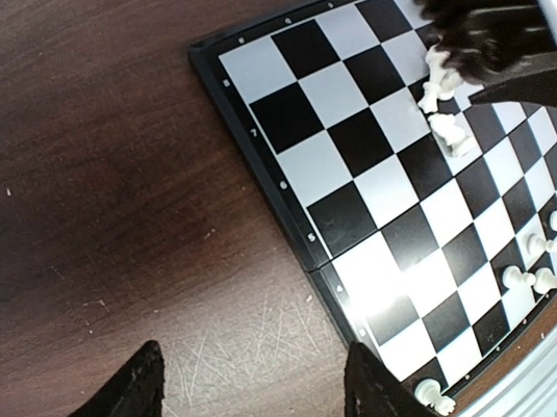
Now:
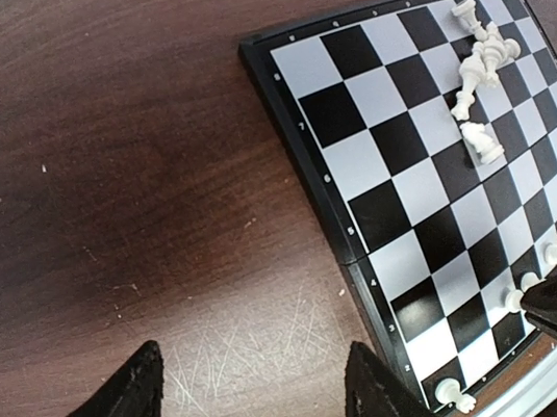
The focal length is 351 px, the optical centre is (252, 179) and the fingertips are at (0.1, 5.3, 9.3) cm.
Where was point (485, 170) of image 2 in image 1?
[458, 163]
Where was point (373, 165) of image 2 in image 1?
[332, 168]
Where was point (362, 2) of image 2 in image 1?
out of view
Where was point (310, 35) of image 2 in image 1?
[261, 36]
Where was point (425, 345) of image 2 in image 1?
[399, 348]
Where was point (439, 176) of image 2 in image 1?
[407, 173]
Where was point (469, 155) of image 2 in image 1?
[438, 149]
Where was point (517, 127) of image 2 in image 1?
[493, 114]
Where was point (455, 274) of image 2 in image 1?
[428, 273]
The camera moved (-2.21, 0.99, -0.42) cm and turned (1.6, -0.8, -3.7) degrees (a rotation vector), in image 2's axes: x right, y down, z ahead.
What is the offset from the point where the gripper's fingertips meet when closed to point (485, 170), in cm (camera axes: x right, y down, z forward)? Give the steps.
In image 1: (458, 163)
Lens distortion: too large to triangulate
Depth ~ 19.9 cm
Right of the camera ~ 15.6 cm
Down from the camera ~ -0.6 cm
From the fingertips = (right, down, depth) - fingertips = (15.6, -0.6, 19.9) - (0.1, 5.3, 9.3) = (15.5, -5.9, 10.6) cm
Between the fingers? no
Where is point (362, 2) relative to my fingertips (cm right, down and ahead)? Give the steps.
In image 1: out of view, so can't triangulate
Depth ~ 20.5 cm
Right of the camera ~ 7.3 cm
Down from the camera ~ -11.7 cm
From the fingertips = (right, down, depth) - fingertips = (7.3, -11.7, 20.5) - (0.1, 5.3, 9.3) = (7.2, -17.0, 11.2) cm
Between the fingers? no
